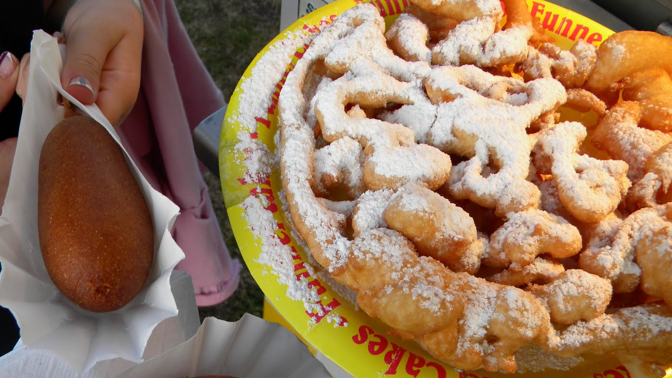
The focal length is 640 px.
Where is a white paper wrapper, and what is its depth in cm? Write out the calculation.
Position in the image: (26, 254)
Edges: (35, 33), (98, 360)
Span in the image = √((98 − 35)² + (360 − 33)²) = 333 px
True span ≈ 16.0 cm
Depth = focal length × true span / span in the image = 640 × 16.0 / 333 = 30.8 cm
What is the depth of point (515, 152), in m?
0.315
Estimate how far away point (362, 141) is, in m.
0.324
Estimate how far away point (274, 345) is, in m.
0.327
